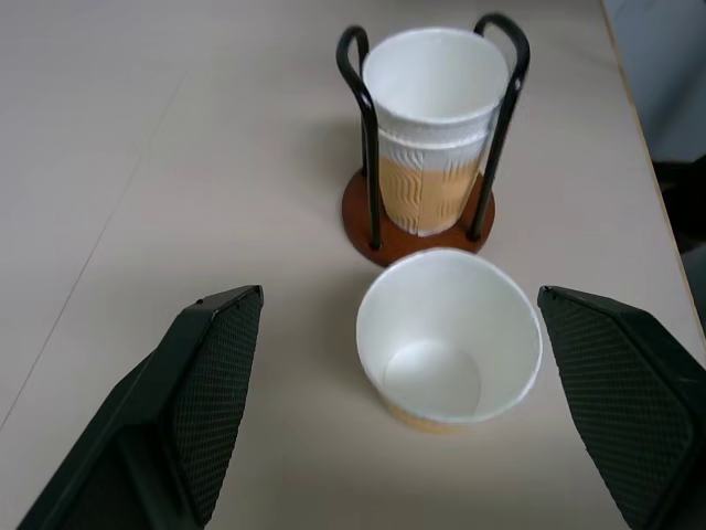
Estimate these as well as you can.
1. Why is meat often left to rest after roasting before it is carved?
Resting helps the meat keep more of its juices when it is cut.
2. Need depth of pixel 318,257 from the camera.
11.3 inches
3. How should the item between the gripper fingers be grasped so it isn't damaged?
Gently by its sides, without squeezing hard
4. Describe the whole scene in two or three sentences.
A pale tabletop is seen from above, with two black gripper fingers reaching in from the bottom corners. A white and tan cup stands by itself between the fingers, and behind it more of the same kind of cup sits in a stand with a round brown base and black looped uprights.
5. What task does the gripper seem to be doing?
It seems to be picking up a loose cup, probably to stack it in the holder.
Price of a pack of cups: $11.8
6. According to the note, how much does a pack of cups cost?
$11.8
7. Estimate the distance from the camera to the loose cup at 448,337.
9.3 inches
